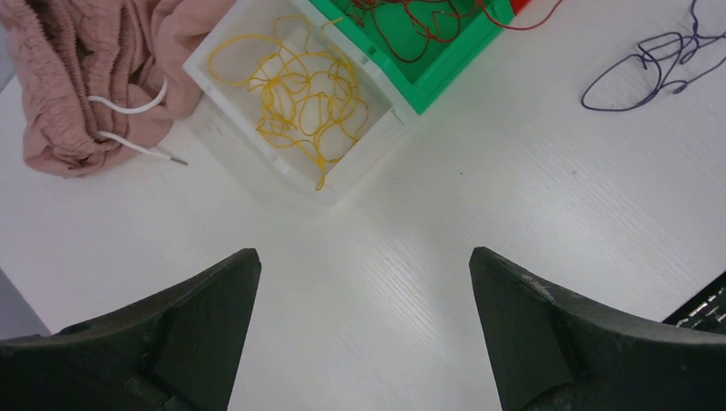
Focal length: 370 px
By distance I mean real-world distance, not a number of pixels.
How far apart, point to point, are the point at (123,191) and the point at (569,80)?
19.6 in
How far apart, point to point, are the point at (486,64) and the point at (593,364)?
13.6 in
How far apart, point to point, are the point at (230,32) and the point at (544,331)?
13.7 in
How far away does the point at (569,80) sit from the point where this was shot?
13.6 in
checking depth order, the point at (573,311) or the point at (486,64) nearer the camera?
The point at (573,311)
